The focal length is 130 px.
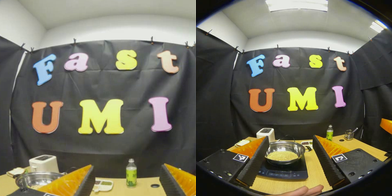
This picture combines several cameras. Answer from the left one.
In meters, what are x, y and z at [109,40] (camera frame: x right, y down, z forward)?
(0.086, -0.717, 1.293)

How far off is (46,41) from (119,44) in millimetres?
973

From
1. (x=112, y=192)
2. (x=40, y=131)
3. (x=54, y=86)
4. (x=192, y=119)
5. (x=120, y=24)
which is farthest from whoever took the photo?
(x=120, y=24)

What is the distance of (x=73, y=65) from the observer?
4.005ft

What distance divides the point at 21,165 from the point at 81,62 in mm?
1244

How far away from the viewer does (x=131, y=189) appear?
0.539m

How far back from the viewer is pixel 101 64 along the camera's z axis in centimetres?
118.9

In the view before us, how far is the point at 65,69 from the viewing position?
3.974ft

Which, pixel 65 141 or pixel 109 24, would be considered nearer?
pixel 65 141

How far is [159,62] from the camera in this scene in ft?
3.545

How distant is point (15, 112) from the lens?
105.7 cm

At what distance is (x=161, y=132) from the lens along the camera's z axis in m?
0.873

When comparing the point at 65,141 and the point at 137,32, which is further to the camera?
the point at 137,32

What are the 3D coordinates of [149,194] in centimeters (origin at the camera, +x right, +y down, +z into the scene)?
(23.7, 55.6, 44.8)

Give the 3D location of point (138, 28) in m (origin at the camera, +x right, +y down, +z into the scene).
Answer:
(0.459, -1.069, 1.438)

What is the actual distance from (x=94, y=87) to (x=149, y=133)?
2.053 feet

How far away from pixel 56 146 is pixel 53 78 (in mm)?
681

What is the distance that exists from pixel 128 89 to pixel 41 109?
0.783 meters

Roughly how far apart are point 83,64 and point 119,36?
641 millimetres

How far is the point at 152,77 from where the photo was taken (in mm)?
1031

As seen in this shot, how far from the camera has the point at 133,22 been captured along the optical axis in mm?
1530

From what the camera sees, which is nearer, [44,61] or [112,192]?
[112,192]

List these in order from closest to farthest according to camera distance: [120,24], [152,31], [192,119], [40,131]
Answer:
[192,119] < [40,131] < [152,31] < [120,24]
